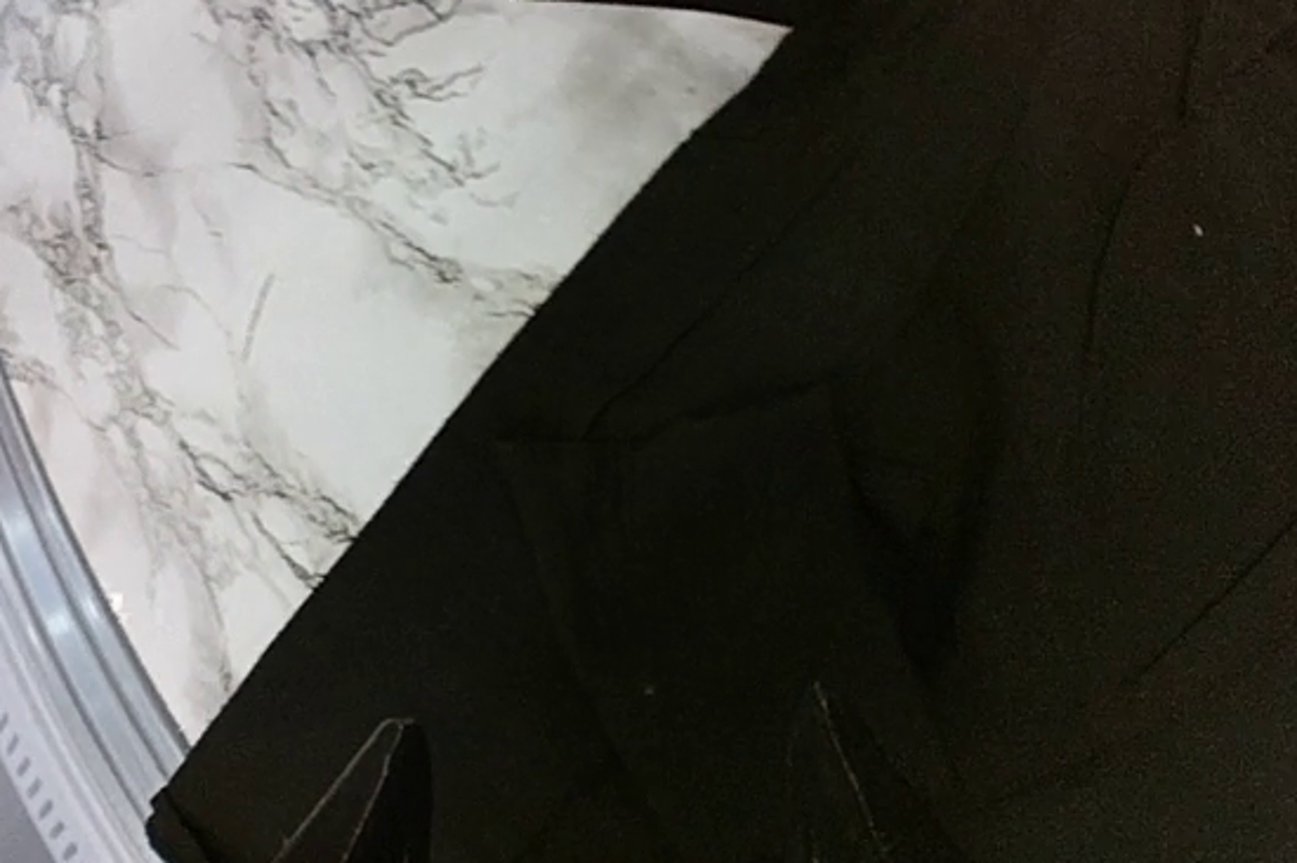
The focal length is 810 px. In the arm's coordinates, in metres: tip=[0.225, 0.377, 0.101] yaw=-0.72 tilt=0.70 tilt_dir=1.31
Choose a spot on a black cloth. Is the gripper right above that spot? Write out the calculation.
Black cloth: at (937, 404)
Where the gripper would land: (716, 634)
Offset right in the image ≈ 0.050 m
Offset up in the image ≈ 0.049 m
Image right, in the arm's axes = (cos(yaw), sin(yaw)) = (cos(-0.72), sin(-0.72)) = (0.752, -0.659)
Image up, in the arm's axes = (-sin(yaw), cos(yaw)) = (0.659, 0.752)
Move = offset right × image right + offset up × image up = 0.050 × (0.752, -0.659) + 0.049 × (0.659, 0.752) = (0.070, 0.004) m
Target = tip + move = (0.225, 0.377) + (0.070, 0.004) = (0.295, 0.381) m
Length of the move = √(0.070² + 0.004²) = 0.070 m
Lined up (within 0.02 m)? 0.070 ≥ 0.02, so no
